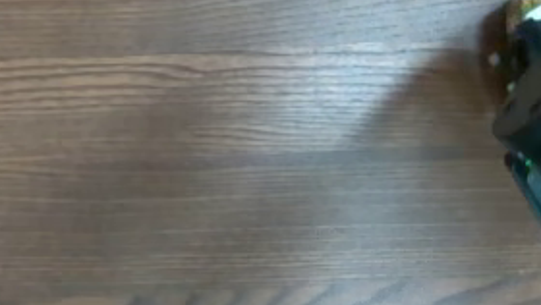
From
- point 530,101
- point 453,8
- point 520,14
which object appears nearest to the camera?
point 530,101

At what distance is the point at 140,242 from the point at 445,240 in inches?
8.24

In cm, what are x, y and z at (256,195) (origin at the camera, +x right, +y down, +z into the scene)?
(-0.9, 2.9, 43.7)

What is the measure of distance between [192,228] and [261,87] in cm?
10.7

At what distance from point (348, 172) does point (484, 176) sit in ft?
0.31

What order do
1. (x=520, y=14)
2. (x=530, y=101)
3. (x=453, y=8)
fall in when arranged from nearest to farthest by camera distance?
(x=530, y=101), (x=520, y=14), (x=453, y=8)

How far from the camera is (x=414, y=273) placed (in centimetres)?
44.0

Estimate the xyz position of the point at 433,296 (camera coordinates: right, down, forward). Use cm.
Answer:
(11.4, 9.9, 44.1)

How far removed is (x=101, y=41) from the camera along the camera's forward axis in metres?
0.43

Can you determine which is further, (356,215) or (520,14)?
(356,215)

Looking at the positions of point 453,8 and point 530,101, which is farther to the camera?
point 453,8

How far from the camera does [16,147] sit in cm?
43.9

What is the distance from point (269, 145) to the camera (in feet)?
1.43

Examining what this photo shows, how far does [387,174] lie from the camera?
435 mm

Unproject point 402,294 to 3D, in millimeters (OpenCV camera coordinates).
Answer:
(92, 97, 441)

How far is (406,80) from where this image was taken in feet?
1.41

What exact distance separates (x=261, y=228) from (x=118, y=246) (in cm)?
9.7

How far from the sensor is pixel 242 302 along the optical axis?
443 millimetres

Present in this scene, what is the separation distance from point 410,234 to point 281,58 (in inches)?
5.94

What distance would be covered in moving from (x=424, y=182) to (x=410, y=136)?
33 mm

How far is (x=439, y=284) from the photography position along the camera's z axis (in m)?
0.44

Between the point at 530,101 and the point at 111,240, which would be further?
the point at 111,240

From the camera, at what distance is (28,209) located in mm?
442
